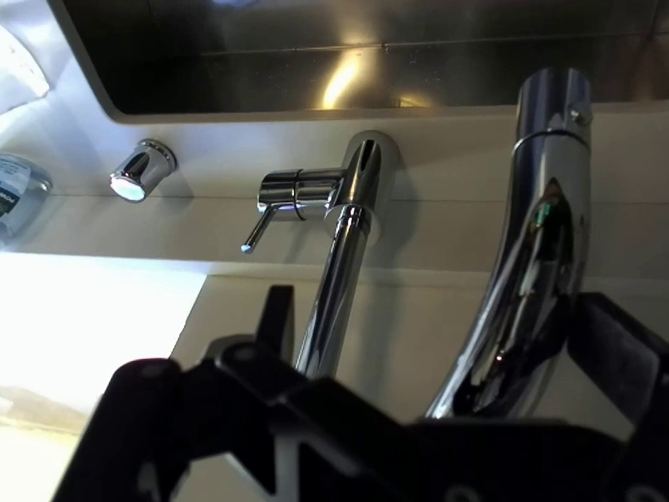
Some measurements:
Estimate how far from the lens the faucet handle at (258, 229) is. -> 45.3 cm
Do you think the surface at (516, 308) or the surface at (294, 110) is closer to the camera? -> The surface at (516, 308)
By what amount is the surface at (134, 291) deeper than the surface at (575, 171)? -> 41.6 cm
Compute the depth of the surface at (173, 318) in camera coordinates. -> 62.3 cm
